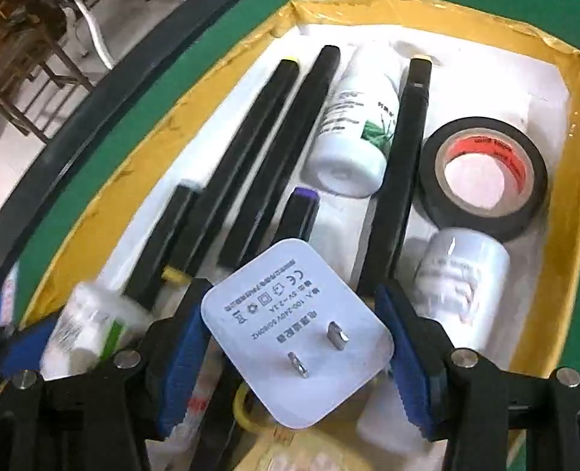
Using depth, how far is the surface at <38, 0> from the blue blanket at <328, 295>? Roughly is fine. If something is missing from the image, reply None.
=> None
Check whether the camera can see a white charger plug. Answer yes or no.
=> Yes
